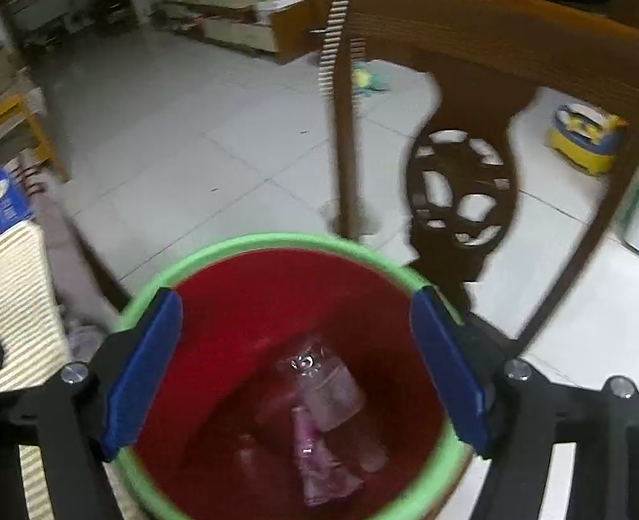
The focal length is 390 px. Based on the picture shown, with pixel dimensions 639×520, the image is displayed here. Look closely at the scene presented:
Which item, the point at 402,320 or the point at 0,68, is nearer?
the point at 402,320

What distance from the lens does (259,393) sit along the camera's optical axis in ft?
1.206

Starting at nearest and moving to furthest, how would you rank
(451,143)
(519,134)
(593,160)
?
(451,143) → (593,160) → (519,134)

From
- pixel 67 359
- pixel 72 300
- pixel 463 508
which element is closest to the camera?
pixel 67 359

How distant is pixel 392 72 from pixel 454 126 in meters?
1.875

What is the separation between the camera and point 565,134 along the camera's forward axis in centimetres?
131.7

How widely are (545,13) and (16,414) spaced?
16.75 inches

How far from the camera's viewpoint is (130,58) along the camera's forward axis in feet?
9.597

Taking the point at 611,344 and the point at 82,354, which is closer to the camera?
the point at 82,354

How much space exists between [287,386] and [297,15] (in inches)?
95.44

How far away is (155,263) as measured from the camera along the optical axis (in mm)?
1378

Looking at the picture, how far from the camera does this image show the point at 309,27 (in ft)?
7.292

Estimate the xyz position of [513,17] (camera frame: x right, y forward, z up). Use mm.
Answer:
(188, 281, 215)

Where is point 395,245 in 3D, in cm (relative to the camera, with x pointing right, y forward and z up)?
(25.1, 128.7, 4.3)

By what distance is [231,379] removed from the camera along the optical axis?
0.362m

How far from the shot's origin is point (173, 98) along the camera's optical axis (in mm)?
2221

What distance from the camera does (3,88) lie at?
214.2cm

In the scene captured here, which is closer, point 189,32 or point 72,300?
point 72,300

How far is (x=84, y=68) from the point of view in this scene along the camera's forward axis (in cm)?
310.0

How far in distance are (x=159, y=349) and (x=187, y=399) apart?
25.3 centimetres

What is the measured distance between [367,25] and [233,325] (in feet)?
1.153

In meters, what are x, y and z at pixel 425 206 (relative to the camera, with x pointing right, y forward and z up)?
(0.141, 0.501, 0.068)

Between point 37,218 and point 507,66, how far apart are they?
62.0cm
